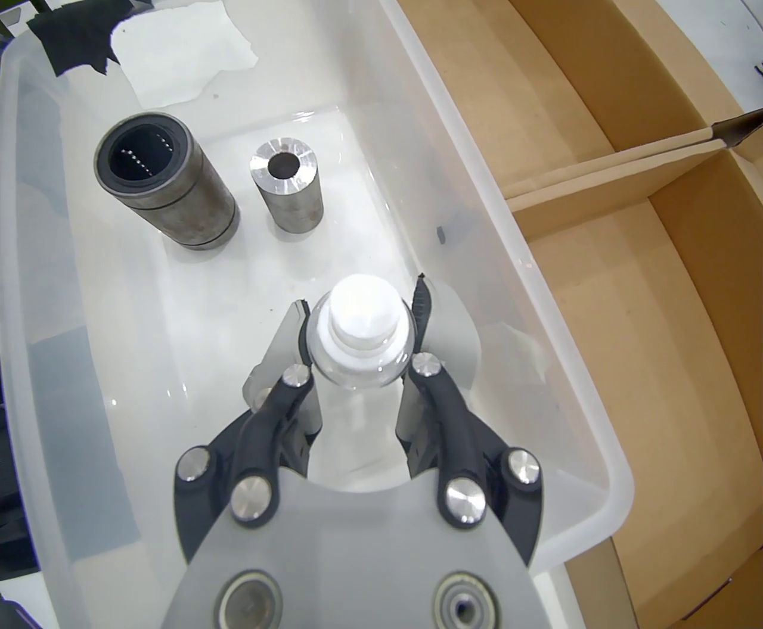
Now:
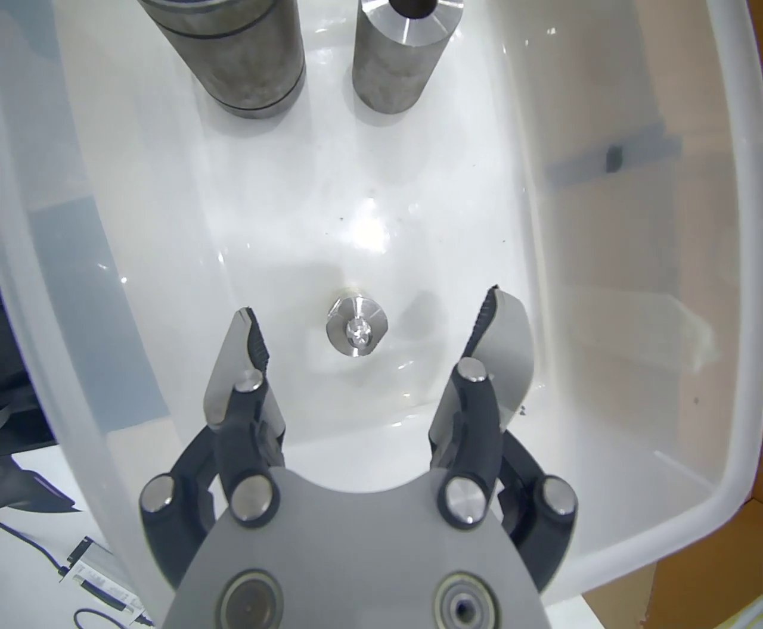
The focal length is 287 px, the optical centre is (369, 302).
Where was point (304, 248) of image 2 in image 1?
[242, 336]
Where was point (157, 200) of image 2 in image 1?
[131, 314]
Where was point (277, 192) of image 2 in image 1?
[221, 297]
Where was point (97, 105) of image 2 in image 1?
[94, 253]
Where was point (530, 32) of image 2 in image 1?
[387, 165]
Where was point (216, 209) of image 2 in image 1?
[174, 316]
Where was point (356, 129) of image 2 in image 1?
[278, 246]
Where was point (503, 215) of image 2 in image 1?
[401, 288]
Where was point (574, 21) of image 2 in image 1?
[400, 154]
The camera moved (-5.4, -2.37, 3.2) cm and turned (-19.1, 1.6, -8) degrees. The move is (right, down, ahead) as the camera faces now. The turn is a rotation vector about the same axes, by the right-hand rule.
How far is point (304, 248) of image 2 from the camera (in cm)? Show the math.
In image 1: (242, 336)
Lens distortion: small
Corrected for the turn = (242, 336) rotated by (19.1, -1.6, 8) degrees = (232, 220)
Disparity in x = 232 - 304 = -72 px
Pixels from centre = 232 - 369 = -137 px
Depth = (focal length × move right - pixels from centre × move ahead) / disparity = (287 × (-5.4) - (-137) × 3.2) / (-72) = (-1549.8 - (-438.4)) / (-72) = -1111.4 / (-72) = 15.4 cm
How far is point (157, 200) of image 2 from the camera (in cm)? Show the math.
In image 1: (131, 314)
Lens distortion: small
Corrected for the turn = (131, 314) rotated by (19.1, -1.6, 8) degrees = (109, 177)
Disparity in x = 109 - 157 = -48 px
Pixels from centre = 109 - 369 = -260 px
Depth = (focal length × move right - pixels from centre × move ahead) / disparity = (287 × (-5.4) - (-260) × 3.2) / (-48) = (-1549.8 - (-832)) / (-48) = -717.8 / (-48) = 15.0 cm
